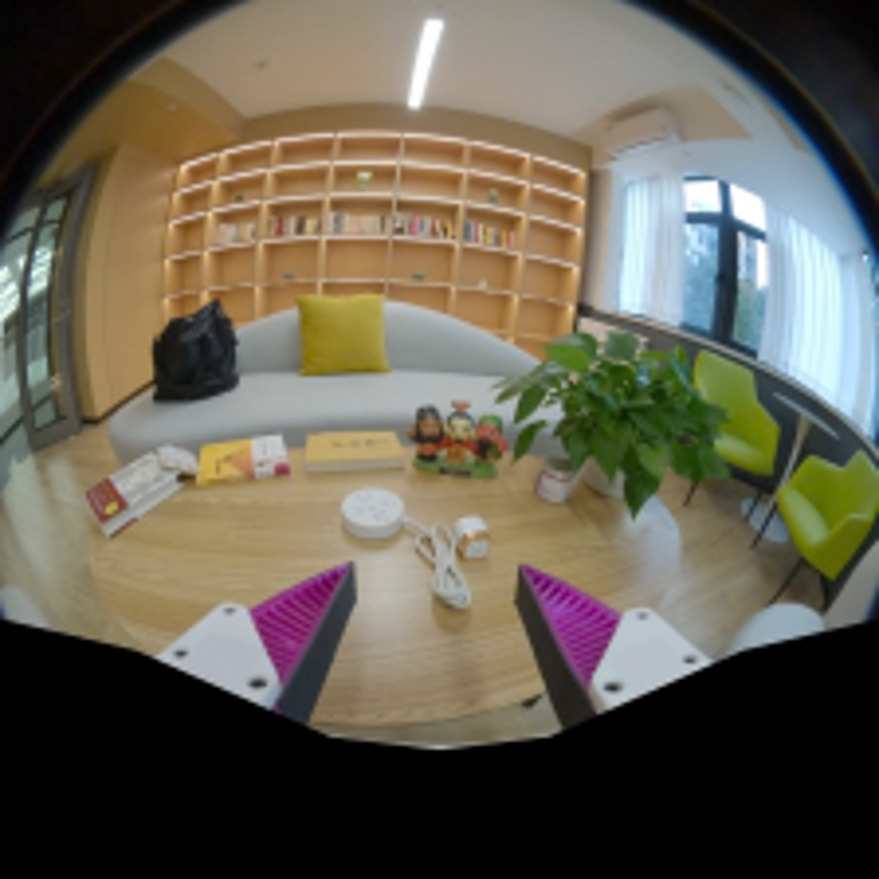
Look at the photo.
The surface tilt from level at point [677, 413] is 29°.
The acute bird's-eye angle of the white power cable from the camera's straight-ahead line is 20°.
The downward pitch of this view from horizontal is 27°.
